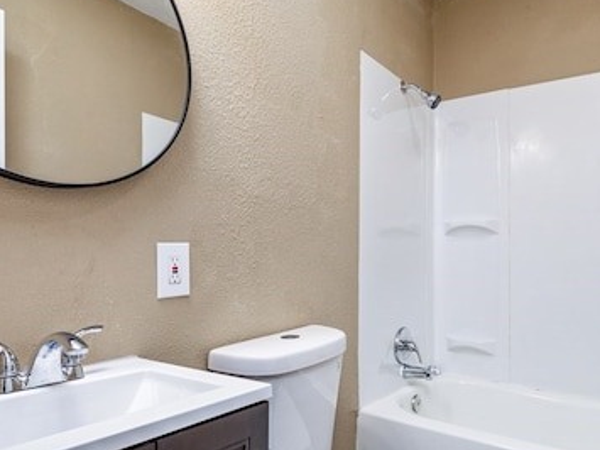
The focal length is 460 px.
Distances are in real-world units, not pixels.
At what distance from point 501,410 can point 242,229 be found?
1551 millimetres

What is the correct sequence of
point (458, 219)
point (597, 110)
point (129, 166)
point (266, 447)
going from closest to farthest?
point (266, 447)
point (129, 166)
point (597, 110)
point (458, 219)

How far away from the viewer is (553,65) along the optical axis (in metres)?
2.12

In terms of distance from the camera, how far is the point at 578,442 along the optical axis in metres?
1.84

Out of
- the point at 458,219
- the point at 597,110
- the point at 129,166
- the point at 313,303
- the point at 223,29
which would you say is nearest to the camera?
the point at 129,166

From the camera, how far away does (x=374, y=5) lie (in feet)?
6.72

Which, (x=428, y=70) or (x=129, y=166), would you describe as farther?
(x=428, y=70)

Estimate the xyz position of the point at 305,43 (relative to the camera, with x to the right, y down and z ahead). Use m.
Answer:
(0.03, -0.62, 1.66)

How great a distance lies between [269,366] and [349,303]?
0.68 meters

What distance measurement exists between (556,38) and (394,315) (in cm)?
151

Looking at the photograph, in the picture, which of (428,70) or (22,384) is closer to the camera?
(22,384)

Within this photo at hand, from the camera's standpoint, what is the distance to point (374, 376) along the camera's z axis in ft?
6.32

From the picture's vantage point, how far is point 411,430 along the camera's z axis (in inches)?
66.6

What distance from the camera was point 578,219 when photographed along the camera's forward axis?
197cm

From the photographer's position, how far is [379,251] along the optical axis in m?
1.99

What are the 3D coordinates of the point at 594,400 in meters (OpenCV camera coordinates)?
(1.30, 0.77, 1.86)

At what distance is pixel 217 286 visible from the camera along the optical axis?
1.32m

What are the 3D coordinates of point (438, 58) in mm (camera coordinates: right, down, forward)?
(764, -895, 2510)

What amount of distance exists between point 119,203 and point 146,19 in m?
0.45

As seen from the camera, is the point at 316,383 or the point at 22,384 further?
the point at 316,383

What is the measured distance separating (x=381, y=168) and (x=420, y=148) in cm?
42

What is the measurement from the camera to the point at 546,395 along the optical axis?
6.43ft

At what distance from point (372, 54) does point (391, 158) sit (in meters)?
0.44
